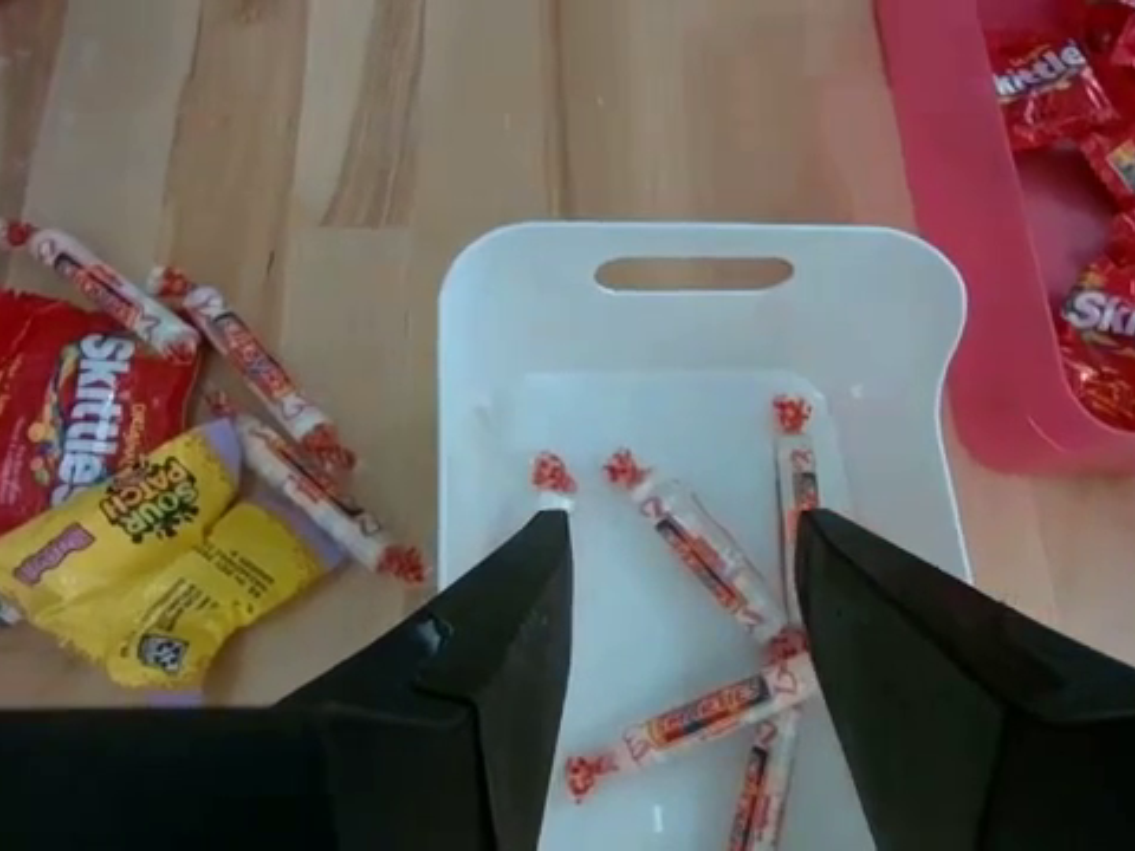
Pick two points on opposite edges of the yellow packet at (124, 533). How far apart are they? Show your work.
Real size: about 2.6 cm
Endpoints: (98, 485), (144, 570)
Size in the image = sqrt((144 - 98)^2 + (570 - 485)^2) = 97 px
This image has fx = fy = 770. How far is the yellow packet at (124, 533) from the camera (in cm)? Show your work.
Depth = focal length * real size / size in the image = 770 * 2.6 / 97 = 20.6 cm
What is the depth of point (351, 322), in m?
0.26
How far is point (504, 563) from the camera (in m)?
0.09
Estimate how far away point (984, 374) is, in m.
0.26
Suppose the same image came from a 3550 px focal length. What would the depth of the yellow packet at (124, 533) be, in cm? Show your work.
Depth = focal length * real size / size in the image = 3550 * 2.6 / 97 = 95.2 cm
